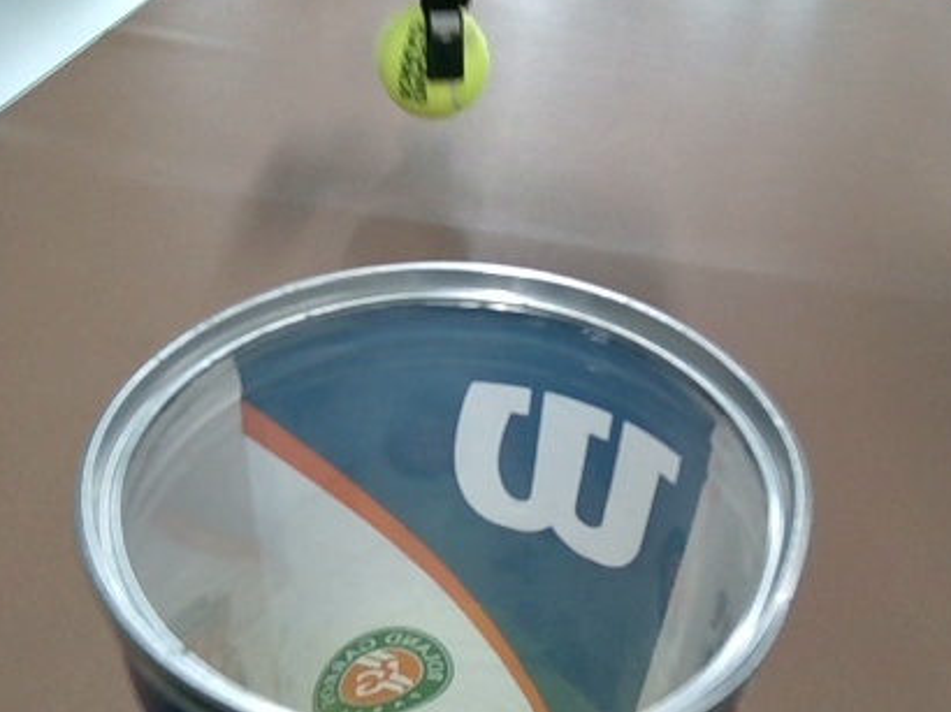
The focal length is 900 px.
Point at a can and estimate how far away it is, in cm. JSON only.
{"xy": [446, 536], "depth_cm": 15.7}
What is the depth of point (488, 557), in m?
0.158
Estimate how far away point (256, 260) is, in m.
0.498
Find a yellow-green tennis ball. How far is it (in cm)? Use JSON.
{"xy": [400, 42], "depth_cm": 47.4}
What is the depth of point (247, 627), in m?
0.149
